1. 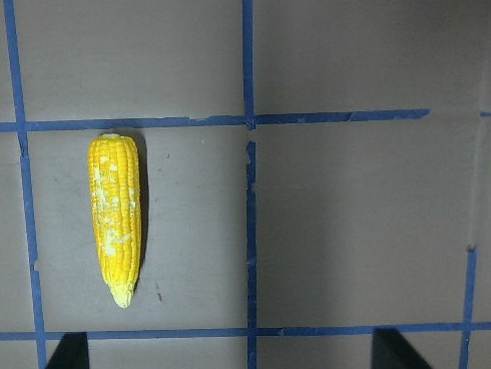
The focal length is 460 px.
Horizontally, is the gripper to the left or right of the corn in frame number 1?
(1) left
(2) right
2
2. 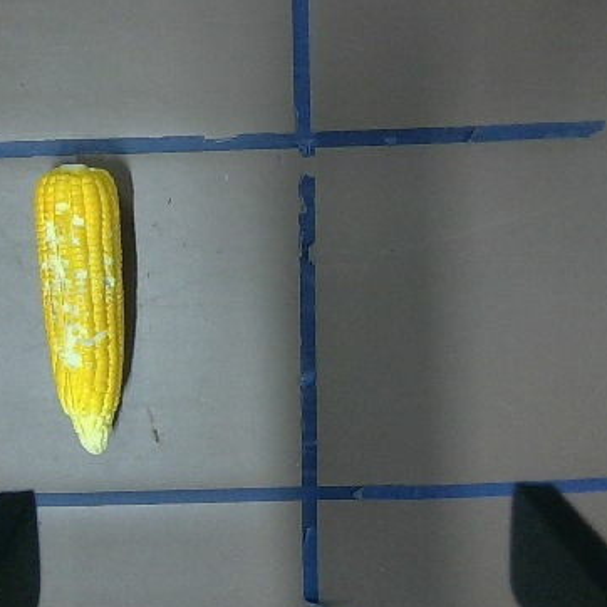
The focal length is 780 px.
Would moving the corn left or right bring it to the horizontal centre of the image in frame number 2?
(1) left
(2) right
2
